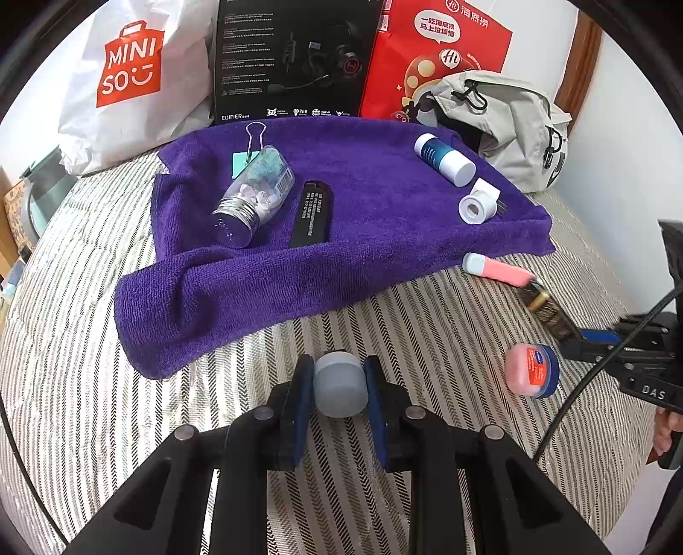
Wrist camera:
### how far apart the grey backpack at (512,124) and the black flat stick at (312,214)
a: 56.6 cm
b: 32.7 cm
b: 32.7 cm

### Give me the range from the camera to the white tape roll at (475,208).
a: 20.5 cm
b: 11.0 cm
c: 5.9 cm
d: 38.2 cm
a: 20.5 cm

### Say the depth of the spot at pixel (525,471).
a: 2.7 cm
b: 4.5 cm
b: 4.5 cm

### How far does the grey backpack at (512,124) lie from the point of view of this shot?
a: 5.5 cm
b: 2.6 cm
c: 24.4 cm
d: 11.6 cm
c: 24.4 cm

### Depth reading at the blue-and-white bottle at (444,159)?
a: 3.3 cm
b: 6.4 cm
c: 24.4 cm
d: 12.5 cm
c: 24.4 cm

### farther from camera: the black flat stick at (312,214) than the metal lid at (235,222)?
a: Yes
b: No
a: Yes

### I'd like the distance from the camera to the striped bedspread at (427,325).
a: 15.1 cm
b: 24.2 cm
a: 15.1 cm

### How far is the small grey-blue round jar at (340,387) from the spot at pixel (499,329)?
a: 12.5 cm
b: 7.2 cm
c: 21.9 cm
a: 12.5 cm

